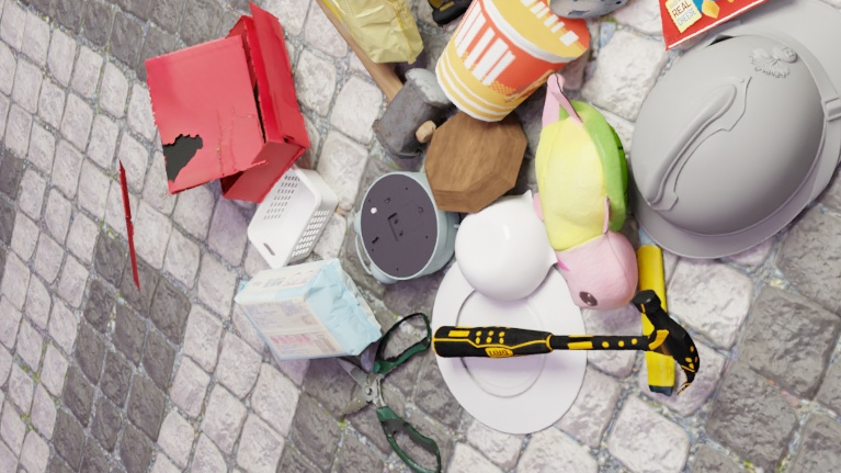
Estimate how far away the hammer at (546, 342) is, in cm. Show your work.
Edges: (435, 330), (700, 362)
True size across the line of sight ≈ 26.9 cm
Size in the image = √((700 - 435)² + (362 - 330)²) = 267 px
Focal length ≈ 1010 px
Depth = focal length · true size / size in the image = 1010 · 26.9 / 267 = 101.8 cm
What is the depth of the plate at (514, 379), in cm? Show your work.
Edges: (549, 271), (549, 426)
True size across the line of sight ≈ 16.9 cm
Size in the image = 426 - 271 = 155 px
Depth = focal length · true size / size in the image = 1010 · 16.9 / 155 = 110.1 cm
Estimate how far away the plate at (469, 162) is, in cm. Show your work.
Edges: (424, 162), (522, 162)
True size across the line of sight ≈ 10.6 cm
Size in the image = 522 - 424 = 98 px
Depth = focal length · true size / size in the image = 1010 · 10.6 / 98 = 109.2 cm
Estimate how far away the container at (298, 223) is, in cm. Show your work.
Edges: (324, 180), (261, 257)
True size across the line of sight ≈ 12.5 cm
Size in the image = √((324 - 261)² + (257 - 180)²) = 99 px
Depth = focal length · true size / size in the image = 1010 · 12.5 / 99 = 127.5 cm
